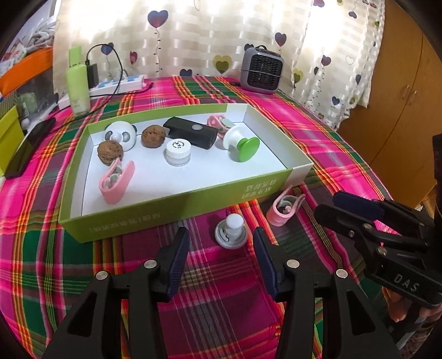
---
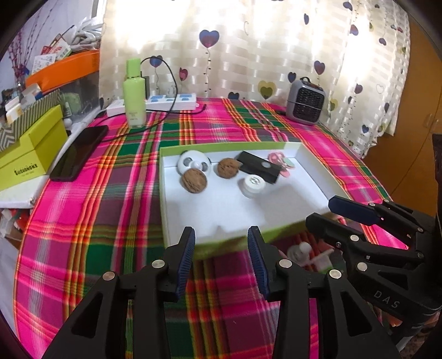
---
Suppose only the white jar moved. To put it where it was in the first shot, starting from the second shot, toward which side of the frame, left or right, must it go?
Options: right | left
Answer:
left
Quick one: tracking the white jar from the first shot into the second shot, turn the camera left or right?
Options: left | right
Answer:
right
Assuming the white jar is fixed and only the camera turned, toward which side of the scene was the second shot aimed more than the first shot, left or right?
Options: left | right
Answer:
left
